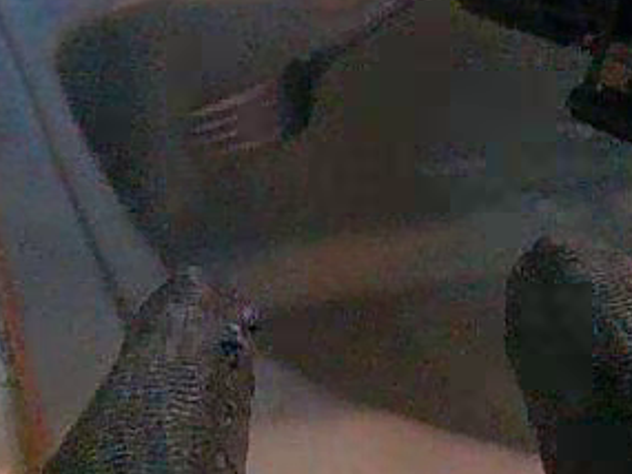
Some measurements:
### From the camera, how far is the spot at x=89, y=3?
~39.2 cm

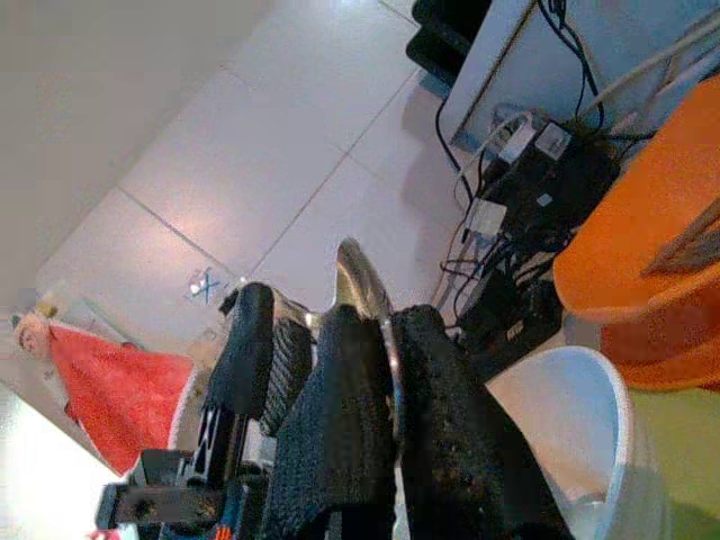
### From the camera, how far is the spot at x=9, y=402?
~76.8 cm

